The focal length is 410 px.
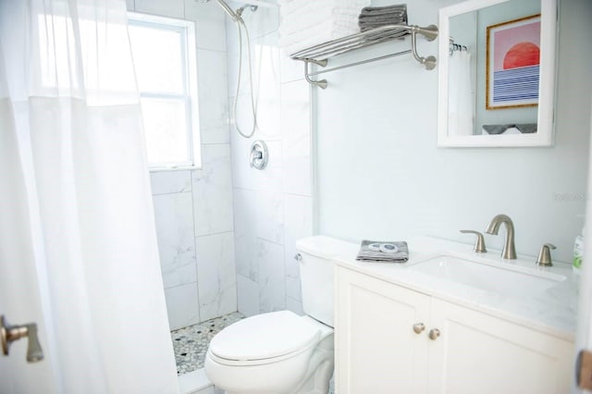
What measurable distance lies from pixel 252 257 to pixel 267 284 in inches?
9.3

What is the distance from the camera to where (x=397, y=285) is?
50.2 inches

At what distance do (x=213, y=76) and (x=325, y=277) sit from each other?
1691mm

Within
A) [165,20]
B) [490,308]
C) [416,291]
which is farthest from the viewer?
[165,20]

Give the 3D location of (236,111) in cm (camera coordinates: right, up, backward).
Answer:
(-41, 58, -280)

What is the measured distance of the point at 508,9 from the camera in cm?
133

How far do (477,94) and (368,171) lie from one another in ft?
1.97

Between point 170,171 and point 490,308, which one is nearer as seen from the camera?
point 490,308

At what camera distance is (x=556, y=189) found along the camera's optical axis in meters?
1.26

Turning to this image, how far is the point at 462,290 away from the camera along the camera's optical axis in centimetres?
114

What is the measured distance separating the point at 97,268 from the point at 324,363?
3.52ft

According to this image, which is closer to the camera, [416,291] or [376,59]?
[416,291]

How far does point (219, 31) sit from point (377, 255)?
6.93ft

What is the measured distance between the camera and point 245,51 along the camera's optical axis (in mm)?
2668

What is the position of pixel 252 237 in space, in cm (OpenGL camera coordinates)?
(-30, -28, -281)

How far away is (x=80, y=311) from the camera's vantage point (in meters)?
1.53

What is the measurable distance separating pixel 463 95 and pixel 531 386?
966mm

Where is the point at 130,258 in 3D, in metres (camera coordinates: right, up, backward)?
(-0.66, -0.25, -1.64)

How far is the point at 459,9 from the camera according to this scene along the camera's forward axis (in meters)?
1.45

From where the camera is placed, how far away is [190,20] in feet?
8.87

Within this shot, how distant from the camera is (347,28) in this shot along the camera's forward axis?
1.71 metres

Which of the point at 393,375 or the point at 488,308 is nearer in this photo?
the point at 488,308

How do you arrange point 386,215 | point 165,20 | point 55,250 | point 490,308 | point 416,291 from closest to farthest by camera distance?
point 490,308 → point 416,291 → point 55,250 → point 386,215 → point 165,20
